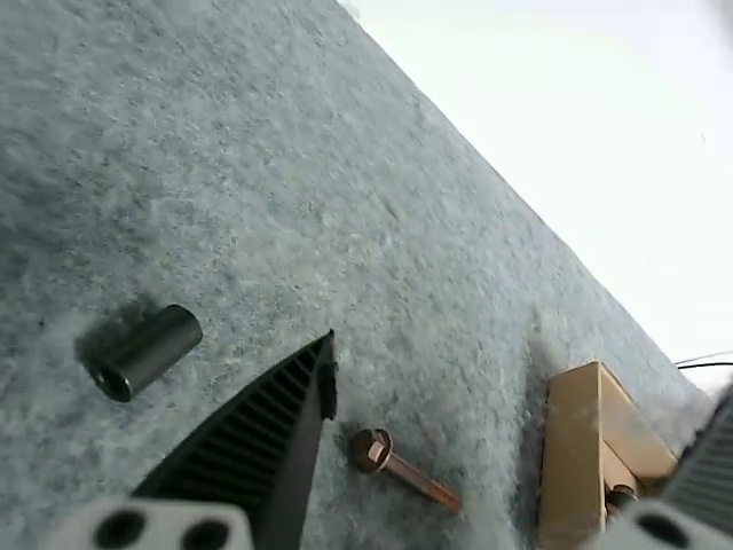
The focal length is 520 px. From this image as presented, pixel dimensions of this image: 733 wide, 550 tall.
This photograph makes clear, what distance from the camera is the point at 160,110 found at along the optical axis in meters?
0.225

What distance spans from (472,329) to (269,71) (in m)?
0.200

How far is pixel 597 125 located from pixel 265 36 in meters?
0.289

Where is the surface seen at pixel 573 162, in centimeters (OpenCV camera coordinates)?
(18.7, -10.2, 46.8)

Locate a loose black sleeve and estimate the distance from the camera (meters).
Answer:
(143, 350), 0.165 meters

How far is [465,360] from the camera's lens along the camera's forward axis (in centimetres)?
31.7

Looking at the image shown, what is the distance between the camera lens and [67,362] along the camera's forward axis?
159mm

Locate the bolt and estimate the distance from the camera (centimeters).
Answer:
[401,464], 23.1 centimeters

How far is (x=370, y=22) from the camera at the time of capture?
1.311 ft

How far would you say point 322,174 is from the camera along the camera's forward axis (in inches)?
11.40

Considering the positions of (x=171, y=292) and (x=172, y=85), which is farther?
(x=172, y=85)

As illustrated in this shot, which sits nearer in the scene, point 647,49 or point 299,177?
point 299,177

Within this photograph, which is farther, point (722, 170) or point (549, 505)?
point (722, 170)

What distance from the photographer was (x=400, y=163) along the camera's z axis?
1.177ft

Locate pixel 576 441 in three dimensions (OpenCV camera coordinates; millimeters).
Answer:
(133, 105, 327)

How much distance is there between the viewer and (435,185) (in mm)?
384

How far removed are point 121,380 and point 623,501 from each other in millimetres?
348

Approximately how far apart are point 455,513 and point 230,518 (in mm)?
210

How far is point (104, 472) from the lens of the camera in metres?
0.155
